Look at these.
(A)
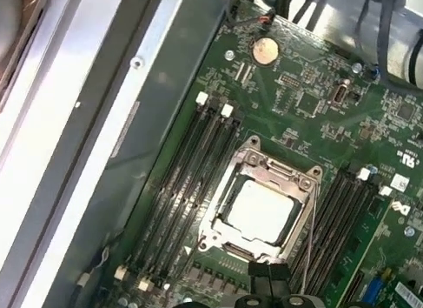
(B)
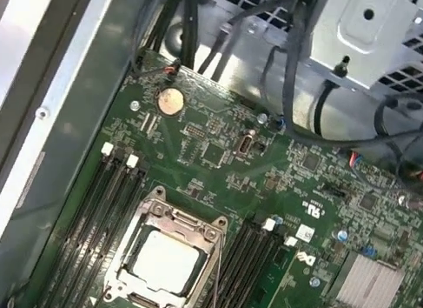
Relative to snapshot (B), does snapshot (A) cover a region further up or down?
Down
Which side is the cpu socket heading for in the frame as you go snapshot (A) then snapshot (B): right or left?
Left
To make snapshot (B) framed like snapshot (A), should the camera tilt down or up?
Down
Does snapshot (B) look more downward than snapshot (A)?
No
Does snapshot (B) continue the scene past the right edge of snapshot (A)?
Yes
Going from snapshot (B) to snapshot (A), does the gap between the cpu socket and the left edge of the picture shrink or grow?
Grow
